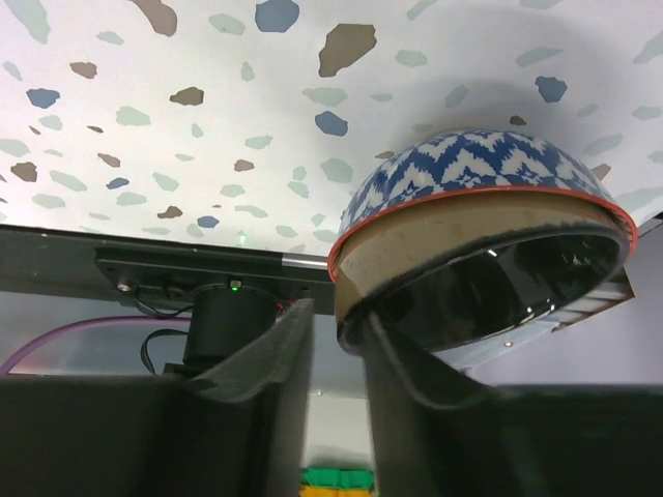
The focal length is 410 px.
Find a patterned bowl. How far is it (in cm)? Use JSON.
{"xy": [418, 240], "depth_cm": 12.4}
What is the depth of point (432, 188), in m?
0.127
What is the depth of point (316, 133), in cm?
18.1
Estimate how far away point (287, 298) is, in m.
0.330
